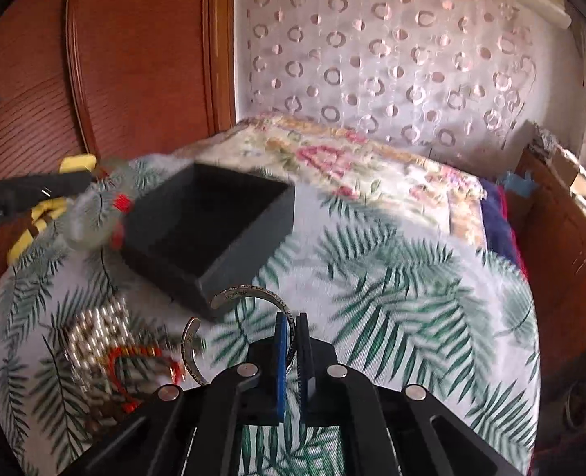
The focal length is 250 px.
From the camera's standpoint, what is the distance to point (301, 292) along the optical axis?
20.4 centimetres

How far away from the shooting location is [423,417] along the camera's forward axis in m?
0.05

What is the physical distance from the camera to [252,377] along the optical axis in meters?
0.07

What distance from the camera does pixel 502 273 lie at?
0.22m

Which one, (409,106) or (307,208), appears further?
(409,106)

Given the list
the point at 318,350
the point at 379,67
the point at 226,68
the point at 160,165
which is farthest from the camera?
the point at 226,68

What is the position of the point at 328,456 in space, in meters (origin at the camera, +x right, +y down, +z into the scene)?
(0.023, 0.133, 0.110)

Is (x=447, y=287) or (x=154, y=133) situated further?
(x=154, y=133)

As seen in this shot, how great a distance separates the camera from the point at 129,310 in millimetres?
181

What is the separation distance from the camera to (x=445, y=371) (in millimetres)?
147

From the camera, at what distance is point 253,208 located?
0.803ft

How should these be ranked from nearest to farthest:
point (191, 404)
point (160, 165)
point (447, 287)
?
point (191, 404) < point (447, 287) < point (160, 165)

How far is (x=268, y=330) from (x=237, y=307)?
32 millimetres

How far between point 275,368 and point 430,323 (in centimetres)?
16.1

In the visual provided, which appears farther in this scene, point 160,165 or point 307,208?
point 160,165

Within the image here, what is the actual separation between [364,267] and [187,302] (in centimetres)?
15.6

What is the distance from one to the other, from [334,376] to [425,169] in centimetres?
122.0

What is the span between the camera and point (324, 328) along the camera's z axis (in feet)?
0.59

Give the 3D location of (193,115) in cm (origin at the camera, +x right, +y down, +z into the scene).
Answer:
(-49.9, -63.2, 110.2)

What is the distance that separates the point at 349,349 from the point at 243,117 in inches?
94.44

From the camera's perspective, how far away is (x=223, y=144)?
3.341 feet

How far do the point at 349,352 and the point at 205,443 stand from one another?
0.14 m

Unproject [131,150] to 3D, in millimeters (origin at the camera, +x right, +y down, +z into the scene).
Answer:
(-663, -378, 842)
